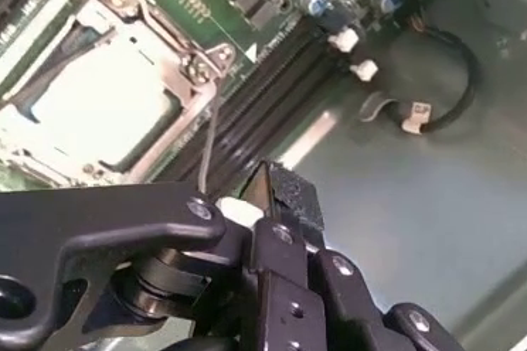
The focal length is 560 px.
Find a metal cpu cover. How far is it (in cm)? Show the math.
Position in the image: (82, 106)
Endpoints: (21, 31), (166, 151)
Span in the image = sqrt((166 - 21)^2 + (151 - 31)^2) = 188 px
True span: about 7.5 cm
Distance = focal length * true span / span in the image = 560 * 7.5 / 188 = 22.3 cm
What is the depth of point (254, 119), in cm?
26.1
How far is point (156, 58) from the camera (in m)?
0.21
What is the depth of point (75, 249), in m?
0.09
